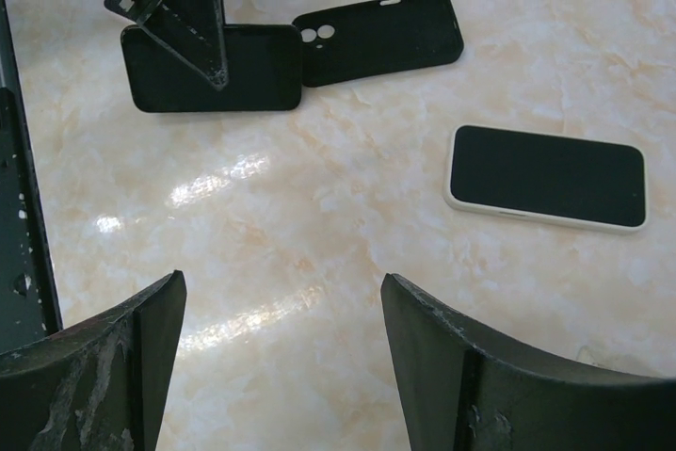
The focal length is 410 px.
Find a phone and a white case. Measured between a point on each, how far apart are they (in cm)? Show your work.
Phone: at (545, 178), depth ≈ 32.1 cm
White case: at (459, 205), depth ≈ 32.6 cm
Difference across the image ≈ 7.1 cm
Depth difference = 32.6 - 32.1 = 0.5 cm
Total distance = √(difference across the image² + depth difference²) = √(7.1² + 0.5²) = 7.1 cm
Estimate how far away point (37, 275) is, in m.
0.354
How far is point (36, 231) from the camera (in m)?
0.371
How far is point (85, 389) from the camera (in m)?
0.076
